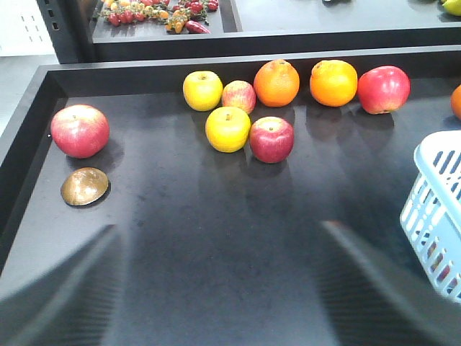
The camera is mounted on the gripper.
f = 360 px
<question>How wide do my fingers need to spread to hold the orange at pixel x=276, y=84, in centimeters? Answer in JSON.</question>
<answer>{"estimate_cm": 9.0}</answer>
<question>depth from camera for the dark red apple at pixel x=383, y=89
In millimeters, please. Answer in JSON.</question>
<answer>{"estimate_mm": 671}</answer>
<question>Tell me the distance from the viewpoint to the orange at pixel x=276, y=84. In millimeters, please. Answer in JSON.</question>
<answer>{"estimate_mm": 697}</answer>
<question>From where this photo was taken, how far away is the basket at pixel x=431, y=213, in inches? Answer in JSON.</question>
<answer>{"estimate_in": 17.2}</answer>
